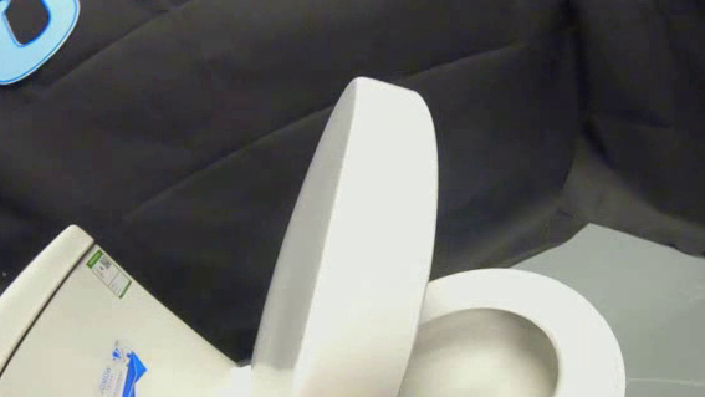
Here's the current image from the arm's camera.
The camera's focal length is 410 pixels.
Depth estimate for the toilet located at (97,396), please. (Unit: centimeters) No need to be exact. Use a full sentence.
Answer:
The range from the camera to the toilet located at (97,396) is 26 cm.
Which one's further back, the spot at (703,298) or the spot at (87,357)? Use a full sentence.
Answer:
Given the spot at (703,298) and the spot at (87,357), the farther one from the lens is the spot at (703,298).
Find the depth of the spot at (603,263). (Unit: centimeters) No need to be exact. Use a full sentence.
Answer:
In this image, the depth of the spot at (603,263) is roughly 72 cm.
